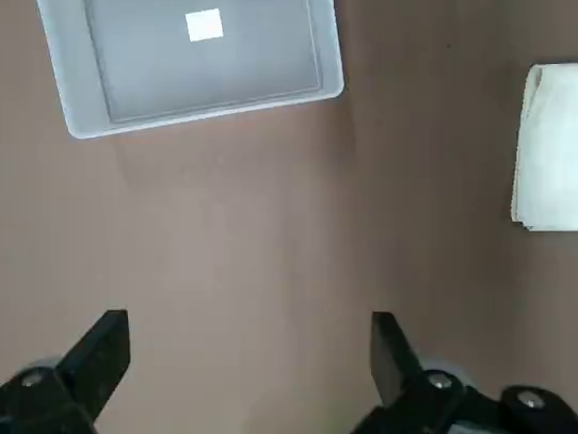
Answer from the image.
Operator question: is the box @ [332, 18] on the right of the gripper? yes
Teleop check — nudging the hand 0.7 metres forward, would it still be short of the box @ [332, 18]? no
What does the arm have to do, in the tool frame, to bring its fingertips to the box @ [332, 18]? 0.066 metres right / 0.193 metres up / 0.326 metres forward
